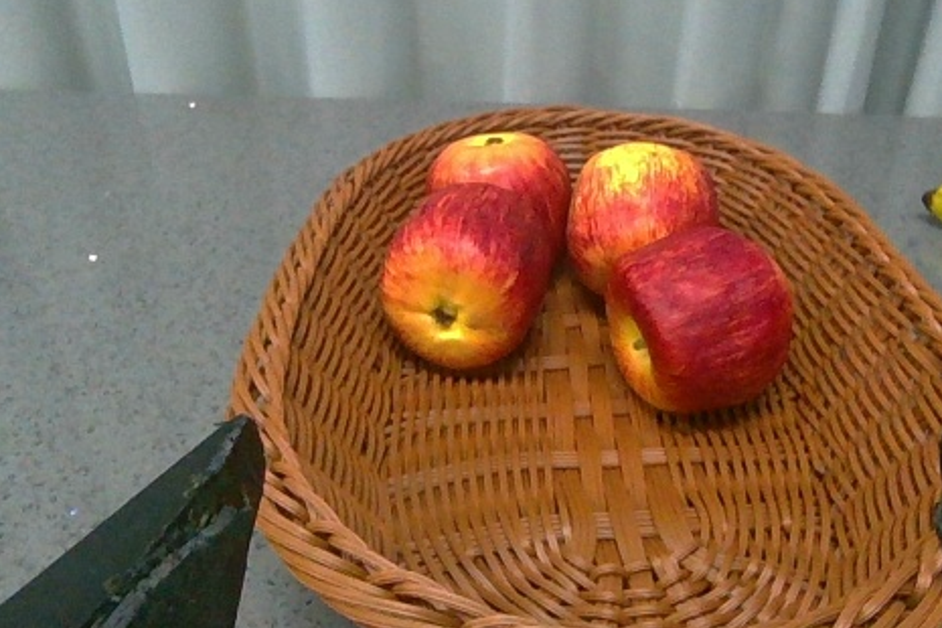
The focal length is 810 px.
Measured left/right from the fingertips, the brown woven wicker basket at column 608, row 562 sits 21 mm to the right.
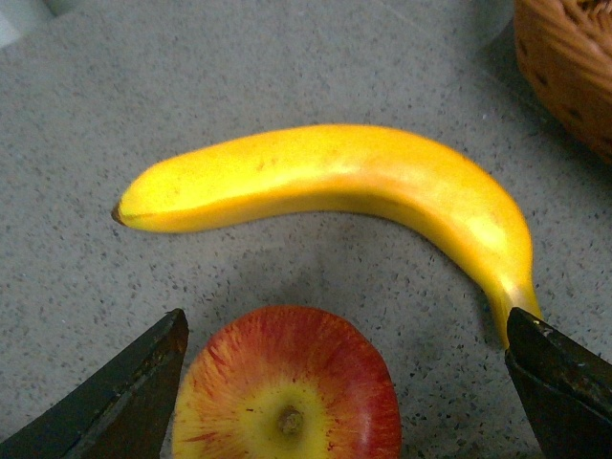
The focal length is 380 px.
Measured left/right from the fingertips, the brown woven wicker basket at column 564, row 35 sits 97 mm to the right.
